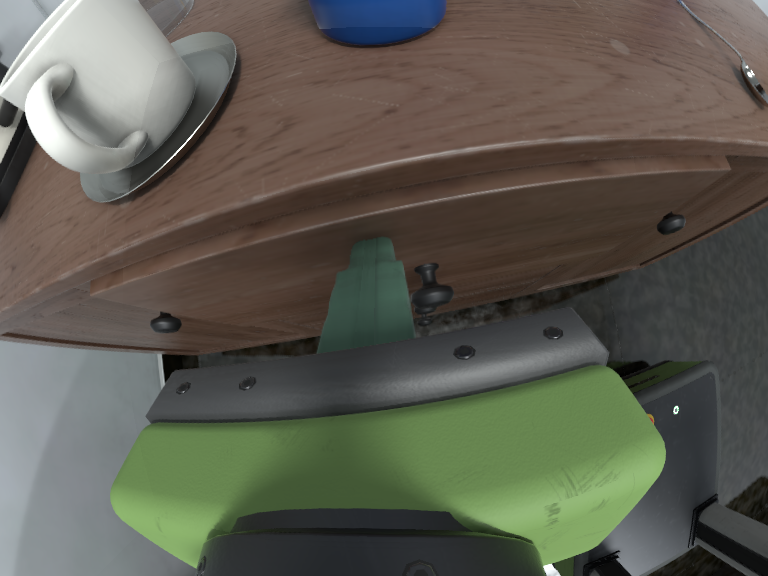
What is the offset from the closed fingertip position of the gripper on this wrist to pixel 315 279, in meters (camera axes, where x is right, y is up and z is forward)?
(-0.045, -0.010, 0.055)

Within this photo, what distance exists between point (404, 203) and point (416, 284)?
0.582 ft

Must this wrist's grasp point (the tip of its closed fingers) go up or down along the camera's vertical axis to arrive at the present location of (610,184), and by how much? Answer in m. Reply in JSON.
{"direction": "up", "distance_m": 0.041}

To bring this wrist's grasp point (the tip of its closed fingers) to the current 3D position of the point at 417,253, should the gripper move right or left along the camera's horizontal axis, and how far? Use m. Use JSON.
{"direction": "right", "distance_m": 0.027}

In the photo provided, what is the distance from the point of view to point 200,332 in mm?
552

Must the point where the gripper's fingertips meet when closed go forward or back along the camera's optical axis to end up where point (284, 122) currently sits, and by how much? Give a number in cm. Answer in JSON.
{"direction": "back", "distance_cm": 4.6}

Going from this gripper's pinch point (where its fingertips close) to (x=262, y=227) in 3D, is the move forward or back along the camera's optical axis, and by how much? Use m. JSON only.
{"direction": "back", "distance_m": 0.029}

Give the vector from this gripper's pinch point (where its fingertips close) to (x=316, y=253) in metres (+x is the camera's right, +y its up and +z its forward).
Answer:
(-0.034, 0.003, 0.001)

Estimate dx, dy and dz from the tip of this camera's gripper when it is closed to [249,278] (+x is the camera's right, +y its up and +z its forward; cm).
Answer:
(-8.4, -1.0, 2.2)

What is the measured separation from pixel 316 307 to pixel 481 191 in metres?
0.242

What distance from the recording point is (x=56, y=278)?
0.147 meters

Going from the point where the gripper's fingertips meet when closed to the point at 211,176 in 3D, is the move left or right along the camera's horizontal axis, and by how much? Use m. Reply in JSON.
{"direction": "left", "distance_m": 0.078}

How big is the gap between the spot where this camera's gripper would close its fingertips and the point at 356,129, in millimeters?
74

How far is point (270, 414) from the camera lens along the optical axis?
0.062 metres

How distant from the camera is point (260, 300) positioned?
27.2 centimetres

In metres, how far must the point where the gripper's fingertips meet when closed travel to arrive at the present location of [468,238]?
0.065

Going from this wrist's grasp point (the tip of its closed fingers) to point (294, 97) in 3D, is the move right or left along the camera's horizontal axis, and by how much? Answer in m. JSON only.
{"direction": "left", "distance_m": 0.039}

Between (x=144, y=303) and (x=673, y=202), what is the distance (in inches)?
16.63

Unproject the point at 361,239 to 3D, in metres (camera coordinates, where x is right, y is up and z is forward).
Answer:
(-0.012, 0.026, 0.178)

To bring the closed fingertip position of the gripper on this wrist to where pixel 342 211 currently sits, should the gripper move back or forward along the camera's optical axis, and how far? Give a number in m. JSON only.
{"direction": "back", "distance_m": 0.033}
